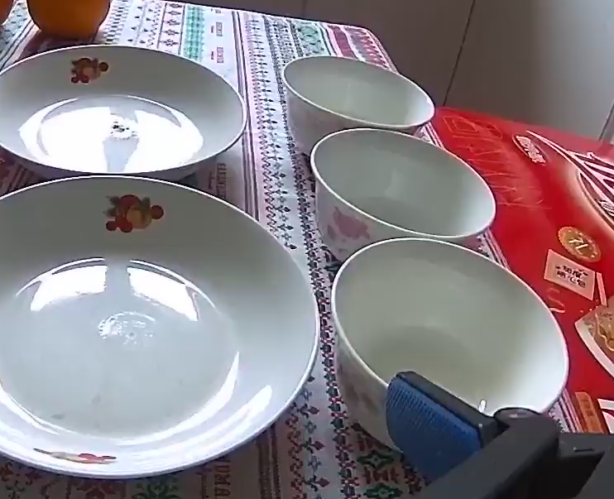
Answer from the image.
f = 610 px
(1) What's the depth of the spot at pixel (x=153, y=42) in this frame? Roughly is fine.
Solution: around 551 mm
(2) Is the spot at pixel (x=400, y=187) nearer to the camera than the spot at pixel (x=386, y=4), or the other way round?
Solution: the spot at pixel (x=400, y=187)
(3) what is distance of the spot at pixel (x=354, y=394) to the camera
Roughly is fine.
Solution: around 244 mm
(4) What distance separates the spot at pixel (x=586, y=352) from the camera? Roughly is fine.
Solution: around 366 mm
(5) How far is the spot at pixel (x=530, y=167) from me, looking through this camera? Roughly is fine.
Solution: around 528 mm
